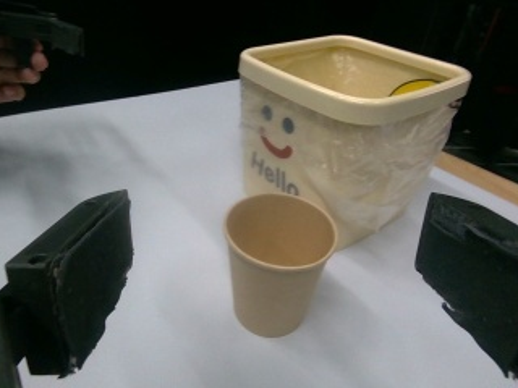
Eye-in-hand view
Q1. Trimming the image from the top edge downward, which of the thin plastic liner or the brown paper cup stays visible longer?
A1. The brown paper cup.

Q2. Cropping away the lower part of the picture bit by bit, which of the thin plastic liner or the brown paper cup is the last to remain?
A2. The thin plastic liner.

